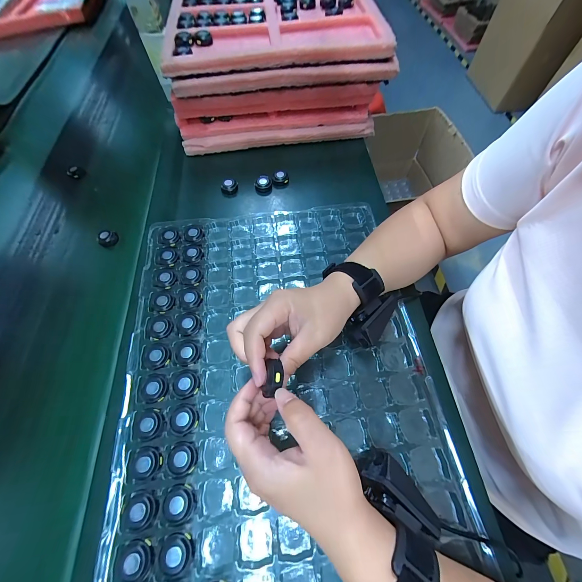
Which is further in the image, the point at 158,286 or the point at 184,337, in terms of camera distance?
the point at 158,286

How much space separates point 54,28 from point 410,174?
57.59 inches

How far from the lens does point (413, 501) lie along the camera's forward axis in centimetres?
21.9

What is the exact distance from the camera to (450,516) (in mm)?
250

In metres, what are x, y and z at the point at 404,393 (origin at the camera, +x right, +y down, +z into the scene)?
(0.135, 0.122, 0.307)

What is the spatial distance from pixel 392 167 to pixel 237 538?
3.855 feet

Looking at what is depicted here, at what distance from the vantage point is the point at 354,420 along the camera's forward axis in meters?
0.289

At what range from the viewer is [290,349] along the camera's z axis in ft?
0.740

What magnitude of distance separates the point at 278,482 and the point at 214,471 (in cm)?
13.9

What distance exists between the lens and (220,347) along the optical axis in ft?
1.093

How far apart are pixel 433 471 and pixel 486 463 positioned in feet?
0.331

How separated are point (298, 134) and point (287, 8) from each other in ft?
0.753

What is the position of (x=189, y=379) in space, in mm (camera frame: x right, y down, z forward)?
(-120, 104, 304)

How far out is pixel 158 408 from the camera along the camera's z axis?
290 mm

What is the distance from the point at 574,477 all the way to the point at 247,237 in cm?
41.4

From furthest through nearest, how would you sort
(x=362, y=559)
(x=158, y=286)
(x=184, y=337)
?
(x=158, y=286) > (x=184, y=337) > (x=362, y=559)

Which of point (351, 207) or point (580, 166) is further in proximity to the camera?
point (351, 207)

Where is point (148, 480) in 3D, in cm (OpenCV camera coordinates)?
(-14.3, 19.1, 25.9)

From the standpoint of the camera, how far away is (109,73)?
0.870 metres

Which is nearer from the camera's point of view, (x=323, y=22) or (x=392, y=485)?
(x=392, y=485)

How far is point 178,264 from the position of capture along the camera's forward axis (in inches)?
14.87

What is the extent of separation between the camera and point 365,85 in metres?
0.447

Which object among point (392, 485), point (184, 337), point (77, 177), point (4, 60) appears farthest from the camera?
point (4, 60)
